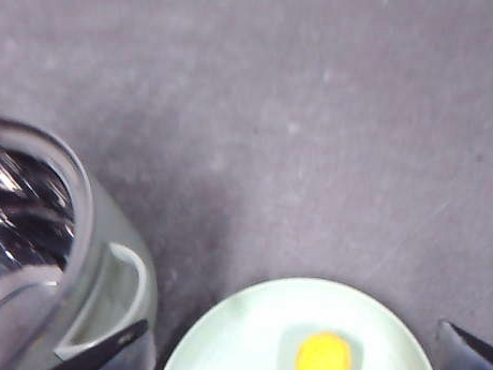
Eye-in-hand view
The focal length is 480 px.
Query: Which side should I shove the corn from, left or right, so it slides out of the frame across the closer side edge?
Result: left
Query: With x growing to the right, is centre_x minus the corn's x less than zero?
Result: yes
